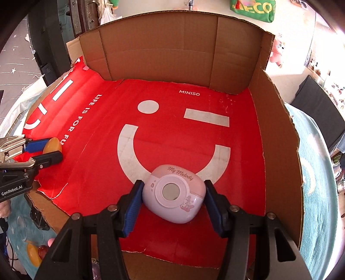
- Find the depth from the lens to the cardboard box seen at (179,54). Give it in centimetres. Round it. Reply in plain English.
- That's 17 centimeters.
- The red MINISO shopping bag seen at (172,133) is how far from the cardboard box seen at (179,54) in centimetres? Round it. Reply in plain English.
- Straight line: 13 centimeters.
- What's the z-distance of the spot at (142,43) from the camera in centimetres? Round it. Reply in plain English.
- 16 centimeters or so.
